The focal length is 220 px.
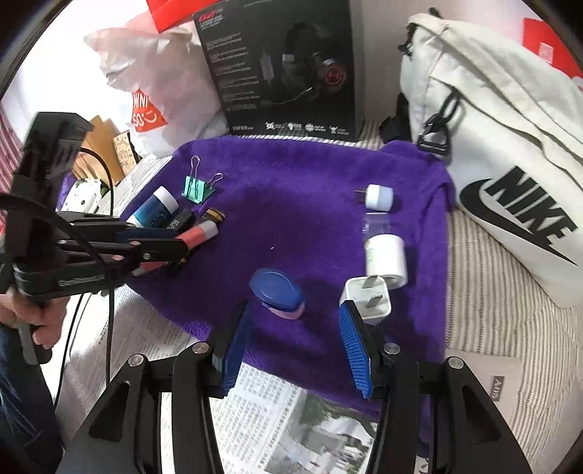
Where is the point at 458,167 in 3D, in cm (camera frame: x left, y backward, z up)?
(-14.4, -15.2, 7.2)

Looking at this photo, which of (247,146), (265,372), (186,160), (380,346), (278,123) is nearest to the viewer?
(380,346)

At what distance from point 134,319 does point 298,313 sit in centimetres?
16.9

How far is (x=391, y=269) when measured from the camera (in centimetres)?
13.6

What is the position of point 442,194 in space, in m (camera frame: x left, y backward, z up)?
(-0.125, -0.159, 0.046)

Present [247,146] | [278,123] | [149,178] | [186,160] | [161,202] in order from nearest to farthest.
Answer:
[161,202]
[247,146]
[186,160]
[278,123]
[149,178]

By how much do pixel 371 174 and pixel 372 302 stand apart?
0.14 m

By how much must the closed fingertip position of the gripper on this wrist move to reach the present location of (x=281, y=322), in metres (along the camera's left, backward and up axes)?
(0.012, -0.025, -0.016)

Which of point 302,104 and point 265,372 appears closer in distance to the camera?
point 265,372

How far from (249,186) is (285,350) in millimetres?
177

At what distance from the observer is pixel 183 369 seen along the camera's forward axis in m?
0.06

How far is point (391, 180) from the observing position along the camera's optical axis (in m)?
0.20

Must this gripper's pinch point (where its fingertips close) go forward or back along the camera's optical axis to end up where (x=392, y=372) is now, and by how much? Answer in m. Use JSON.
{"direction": "back", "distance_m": 0.065}

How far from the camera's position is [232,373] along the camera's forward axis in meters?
0.07

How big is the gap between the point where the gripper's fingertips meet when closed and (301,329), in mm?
29

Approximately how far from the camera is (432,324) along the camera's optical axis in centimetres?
10.8

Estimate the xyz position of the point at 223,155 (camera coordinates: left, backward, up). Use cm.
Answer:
(9.6, -26.5, 12.2)

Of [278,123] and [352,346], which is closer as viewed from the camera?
[352,346]

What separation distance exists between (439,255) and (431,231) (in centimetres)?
2.7

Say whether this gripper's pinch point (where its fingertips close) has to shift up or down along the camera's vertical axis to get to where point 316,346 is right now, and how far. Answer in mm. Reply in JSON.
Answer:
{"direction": "down", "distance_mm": 30}

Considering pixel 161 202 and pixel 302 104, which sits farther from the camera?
pixel 302 104

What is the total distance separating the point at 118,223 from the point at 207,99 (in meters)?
0.24

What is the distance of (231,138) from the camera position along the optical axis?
0.26 metres

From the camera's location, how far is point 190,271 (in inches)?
7.43

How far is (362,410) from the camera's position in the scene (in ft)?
0.36

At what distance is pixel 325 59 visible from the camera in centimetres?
18.8

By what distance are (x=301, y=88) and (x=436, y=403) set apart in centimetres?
31.9
